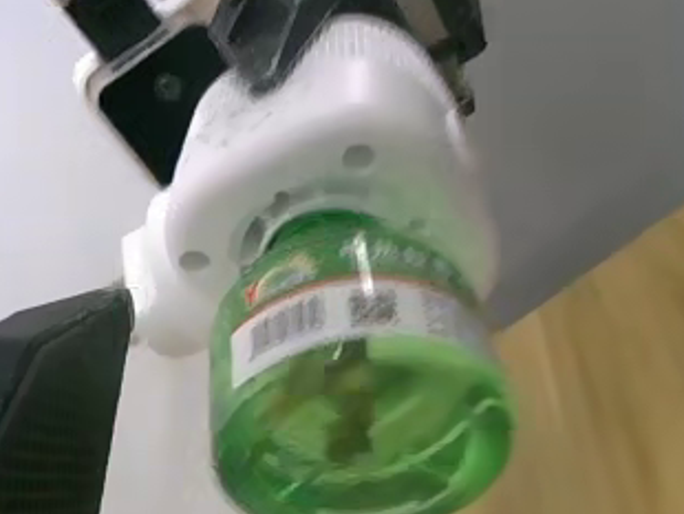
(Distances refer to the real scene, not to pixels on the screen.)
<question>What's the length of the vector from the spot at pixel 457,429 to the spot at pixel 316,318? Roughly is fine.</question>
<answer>Around 2 cm</answer>
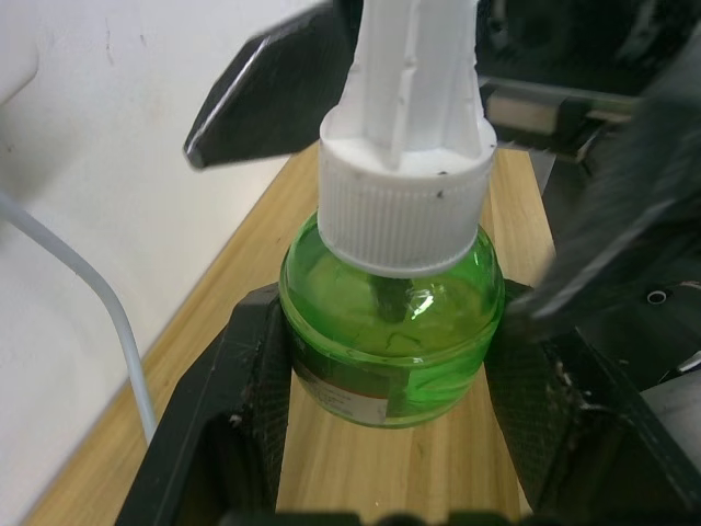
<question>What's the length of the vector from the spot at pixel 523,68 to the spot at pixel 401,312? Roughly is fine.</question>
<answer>Around 6 cm</answer>
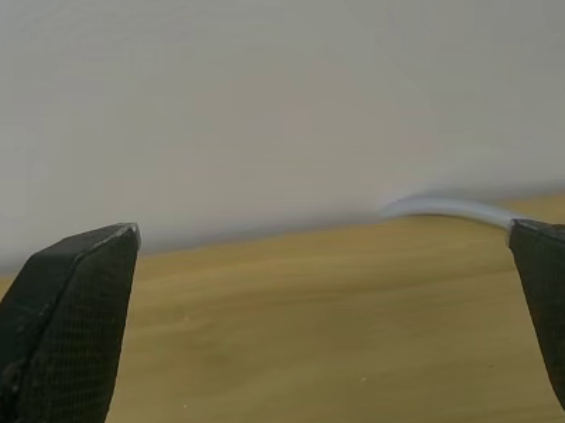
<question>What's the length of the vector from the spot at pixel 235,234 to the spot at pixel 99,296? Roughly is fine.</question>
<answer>Around 20 cm</answer>
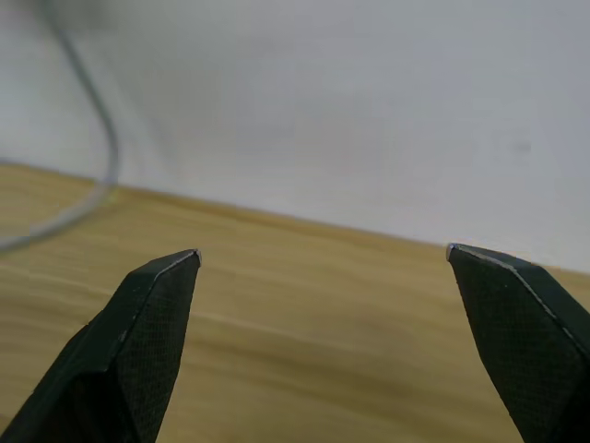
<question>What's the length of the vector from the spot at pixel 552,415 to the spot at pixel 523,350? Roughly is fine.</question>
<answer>Around 1 cm</answer>
